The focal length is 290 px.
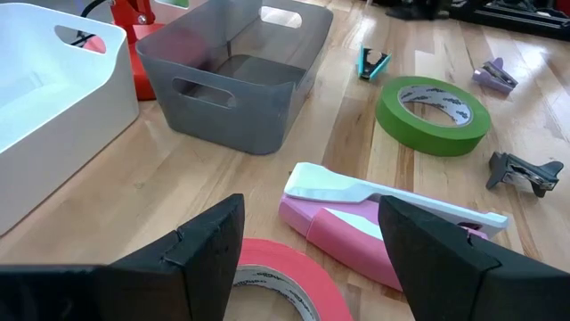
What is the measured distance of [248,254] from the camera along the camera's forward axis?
0.184 m

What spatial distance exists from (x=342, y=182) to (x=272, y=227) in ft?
0.215

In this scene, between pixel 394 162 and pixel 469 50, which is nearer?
pixel 394 162

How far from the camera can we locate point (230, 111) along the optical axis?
0.253 m

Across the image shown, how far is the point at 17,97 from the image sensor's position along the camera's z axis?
0.963ft

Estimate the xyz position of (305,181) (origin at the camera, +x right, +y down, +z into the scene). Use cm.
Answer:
(1.4, 1.4, 21.3)

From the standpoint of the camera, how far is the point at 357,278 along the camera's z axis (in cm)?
20.5

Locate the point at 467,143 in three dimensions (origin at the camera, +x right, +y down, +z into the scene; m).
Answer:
(0.187, -0.021, 0.298)

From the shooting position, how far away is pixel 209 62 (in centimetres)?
34.5

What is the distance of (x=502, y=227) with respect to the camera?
21.4 cm

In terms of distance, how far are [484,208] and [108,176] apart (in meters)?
0.337

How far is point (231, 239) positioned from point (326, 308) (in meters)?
0.106

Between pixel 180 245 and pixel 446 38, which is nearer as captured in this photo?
pixel 180 245

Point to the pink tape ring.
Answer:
(284, 287)

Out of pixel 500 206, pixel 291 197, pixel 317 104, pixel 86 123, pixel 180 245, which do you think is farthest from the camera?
pixel 317 104

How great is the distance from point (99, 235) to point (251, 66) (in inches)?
10.78

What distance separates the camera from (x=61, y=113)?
20.9cm

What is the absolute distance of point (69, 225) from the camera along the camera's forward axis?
21.3 cm
